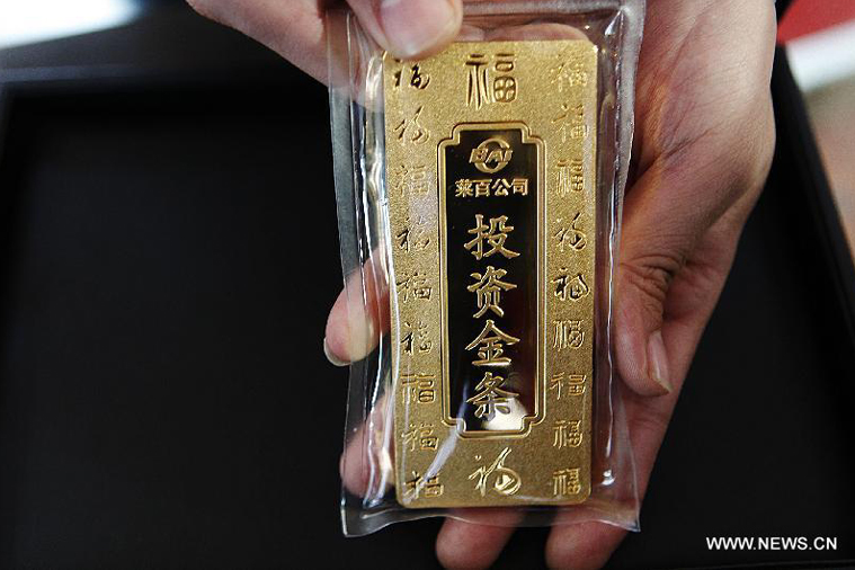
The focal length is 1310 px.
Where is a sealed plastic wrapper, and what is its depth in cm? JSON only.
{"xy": [488, 266], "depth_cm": 27.3}
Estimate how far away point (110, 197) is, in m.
0.355
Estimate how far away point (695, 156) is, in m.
0.302
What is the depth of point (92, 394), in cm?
31.8
